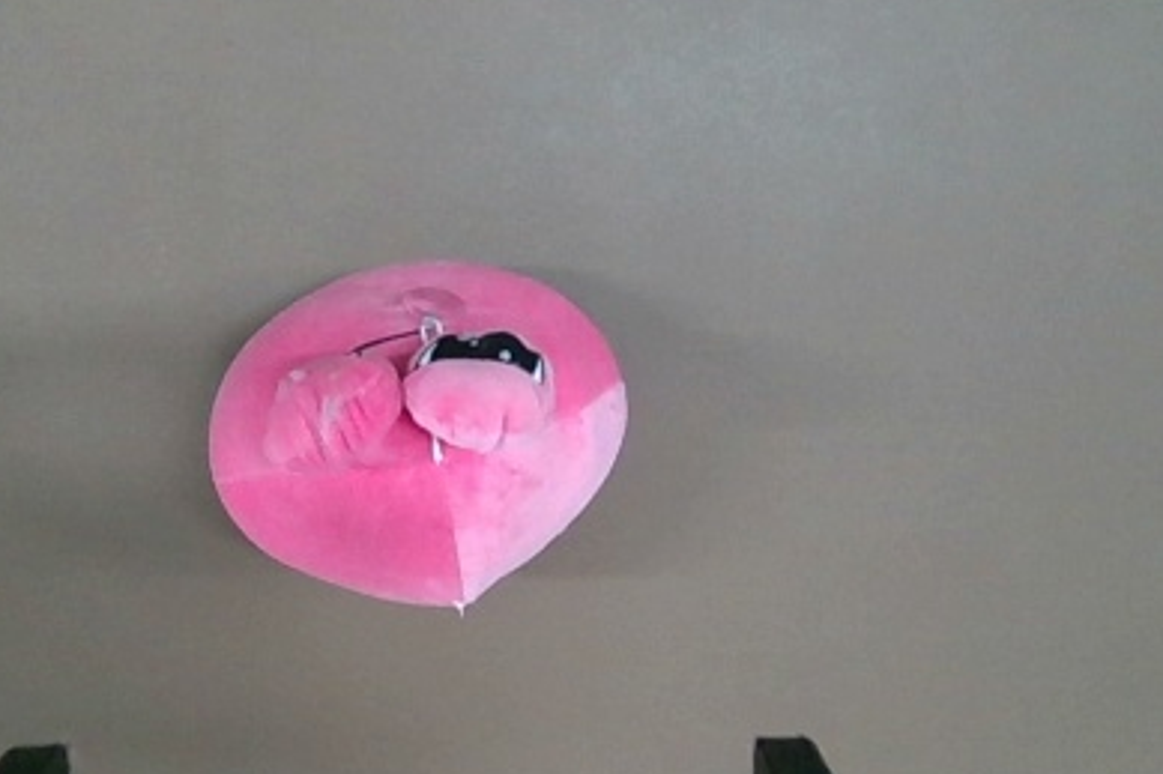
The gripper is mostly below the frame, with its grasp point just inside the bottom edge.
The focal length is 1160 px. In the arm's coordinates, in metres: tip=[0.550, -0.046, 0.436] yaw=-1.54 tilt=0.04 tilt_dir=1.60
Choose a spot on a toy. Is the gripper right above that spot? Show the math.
Toy: at (420, 419)
Spot straight below the gripper: (483, 422)
Offset right in the picture ≈ -0.024 m
Offset up in the picture ≈ 0.000 m
Picture right, in the arm's axes = (cos(yaw), sin(yaw)) = (cos(-1.54), sin(-1.54)) = (0.031, -1.000)
Picture up, in the arm's axes = (-sin(yaw), cos(yaw)) = (1.000, 0.031)
Move = offset right × picture right + offset up × picture up = -0.024 × (0.031, -1.000) + 0.000 × (1.000, 0.031) = (-0.001, 0.024) m
New position = tip + move = (0.550, -0.046) + (-0.001, 0.024) = (0.549, -0.022) m
Length of the move = √((-0.001)² + 0.024²) = 0.024 m
Lined up (within 0.02 m)? 0.024 ≥ 0.02, so no
